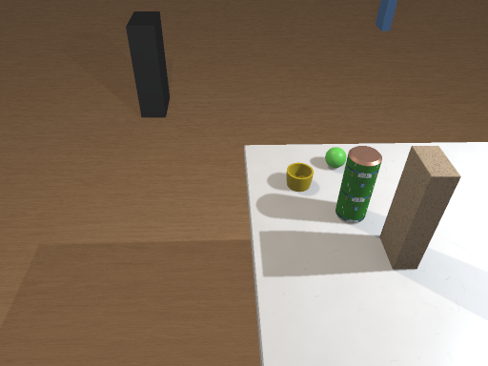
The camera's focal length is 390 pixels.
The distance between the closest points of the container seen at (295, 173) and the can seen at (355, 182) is 66 mm.
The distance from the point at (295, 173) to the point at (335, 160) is 84 mm.
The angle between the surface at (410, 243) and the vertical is 0°.
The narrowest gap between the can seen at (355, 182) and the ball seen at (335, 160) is 95 mm.
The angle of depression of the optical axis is 40°.
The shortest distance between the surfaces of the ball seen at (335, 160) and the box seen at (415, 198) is 182 mm.
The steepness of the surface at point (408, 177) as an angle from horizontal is 90°.
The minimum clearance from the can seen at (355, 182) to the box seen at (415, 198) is 41 mm.
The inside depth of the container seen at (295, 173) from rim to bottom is 25 mm.
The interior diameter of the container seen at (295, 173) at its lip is 44 mm.
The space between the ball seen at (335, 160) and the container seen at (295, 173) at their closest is 55 mm.
